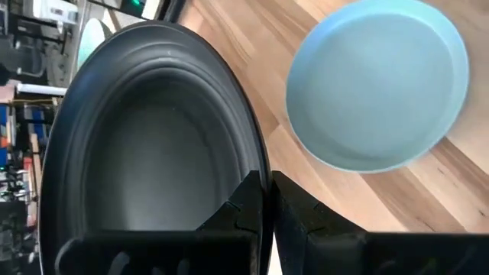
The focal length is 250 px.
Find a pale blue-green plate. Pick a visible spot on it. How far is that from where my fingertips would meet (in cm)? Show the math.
Where the fingertips would meet: at (269, 182), depth ≈ 11.0 cm
Pale blue-green plate: at (377, 80), depth ≈ 27.1 cm
Forward = object depth − fingertip depth = 27.1 − 11.0 = 16.1 cm
Right of the fingertips ≈ 13.5 cm
Down from the fingertips ≈ -8.4 cm
Straight-line distance = √(forward² + right² + down²) = √(16.1² + 13.5² + (-8.4)²) = 22.6 cm
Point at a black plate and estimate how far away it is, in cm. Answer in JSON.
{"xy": [157, 146], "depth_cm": 16.1}
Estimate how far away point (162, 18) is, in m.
0.607
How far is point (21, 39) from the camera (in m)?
3.513
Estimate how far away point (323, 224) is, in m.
0.061
